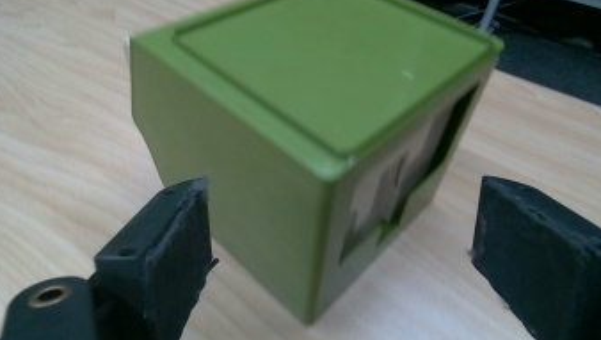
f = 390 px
Input: please estimate depth for the point at column 217, row 157
[A] 0.62 meters [B] 0.34 meters [C] 0.19 meters
Output: [C]
Input: Which lies at the greater depth: the point at column 168, row 118 or the point at column 306, row 79?
[A] the point at column 306, row 79 [B] the point at column 168, row 118
Output: [B]
Input: quick check: the point at column 11, row 273 or the point at column 176, row 15 closer to cam?
[A] the point at column 176, row 15 [B] the point at column 11, row 273
Output: [B]
